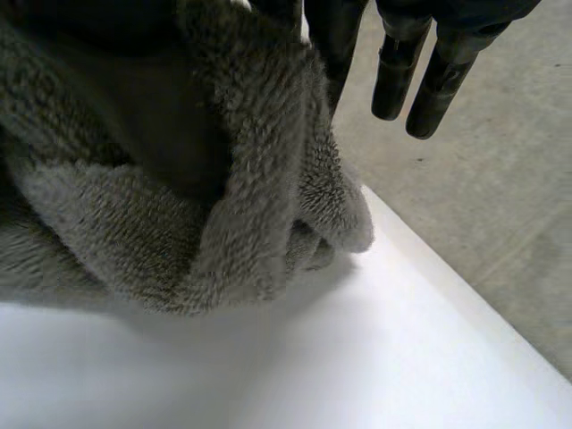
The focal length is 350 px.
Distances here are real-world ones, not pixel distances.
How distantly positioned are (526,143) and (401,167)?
0.196 m

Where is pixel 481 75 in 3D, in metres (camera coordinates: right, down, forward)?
(0.327, -0.225, 0.576)

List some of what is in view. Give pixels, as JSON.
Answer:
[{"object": "towel", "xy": [133, 232]}]

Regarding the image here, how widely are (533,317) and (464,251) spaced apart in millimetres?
124

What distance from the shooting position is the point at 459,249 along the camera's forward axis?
0.553m

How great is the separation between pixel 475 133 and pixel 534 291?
0.255 metres

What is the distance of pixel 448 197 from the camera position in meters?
0.580

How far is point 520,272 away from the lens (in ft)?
1.611

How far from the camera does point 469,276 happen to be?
0.535 metres

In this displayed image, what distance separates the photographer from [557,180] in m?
0.480

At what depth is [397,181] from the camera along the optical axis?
652 mm

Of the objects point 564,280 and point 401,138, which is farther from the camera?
point 401,138

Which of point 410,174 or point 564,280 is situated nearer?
point 564,280

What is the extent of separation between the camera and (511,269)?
49.9 cm

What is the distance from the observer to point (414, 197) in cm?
62.2

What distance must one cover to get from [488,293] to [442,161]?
0.225 metres

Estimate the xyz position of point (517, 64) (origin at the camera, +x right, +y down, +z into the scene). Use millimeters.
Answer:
(363, -228, 540)
